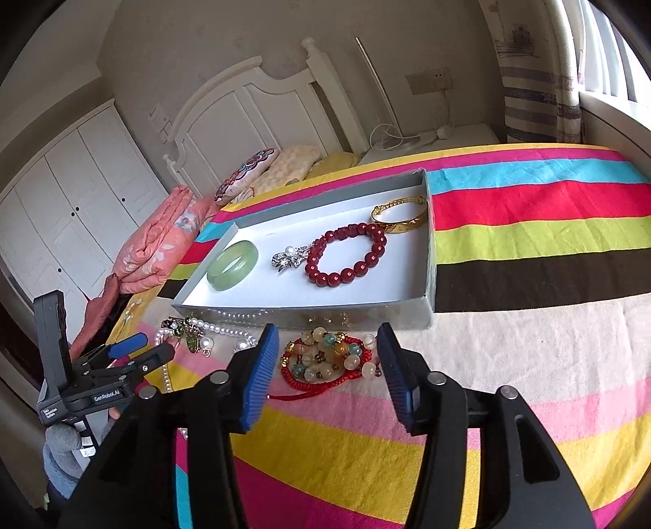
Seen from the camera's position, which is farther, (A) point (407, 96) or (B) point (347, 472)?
(A) point (407, 96)

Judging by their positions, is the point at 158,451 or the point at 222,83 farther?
the point at 222,83

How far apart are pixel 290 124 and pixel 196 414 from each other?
1.236 meters

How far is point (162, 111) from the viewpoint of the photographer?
127.4 cm

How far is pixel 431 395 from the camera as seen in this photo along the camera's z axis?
0.067 m

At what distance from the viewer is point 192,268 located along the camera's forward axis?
42.2 centimetres

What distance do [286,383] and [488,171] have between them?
0.305 m

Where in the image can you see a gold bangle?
(401,214)

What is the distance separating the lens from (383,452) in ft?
0.340

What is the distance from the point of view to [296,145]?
1.104m

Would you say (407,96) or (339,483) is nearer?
(339,483)

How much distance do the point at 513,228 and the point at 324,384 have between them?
0.192 m

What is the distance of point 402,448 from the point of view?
0.333 feet

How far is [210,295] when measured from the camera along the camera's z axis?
300mm

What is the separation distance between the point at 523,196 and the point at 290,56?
1.119 m

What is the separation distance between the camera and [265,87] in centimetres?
92.2

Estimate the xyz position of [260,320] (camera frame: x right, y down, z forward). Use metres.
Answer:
(-0.056, 0.043, 0.203)

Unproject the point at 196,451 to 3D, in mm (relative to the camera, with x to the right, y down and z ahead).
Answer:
(-32, 45, 43)

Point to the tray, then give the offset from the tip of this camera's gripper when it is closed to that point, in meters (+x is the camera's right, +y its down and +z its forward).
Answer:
(309, 315), offset (-0.013, -0.005, 0.040)

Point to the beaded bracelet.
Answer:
[328,360]
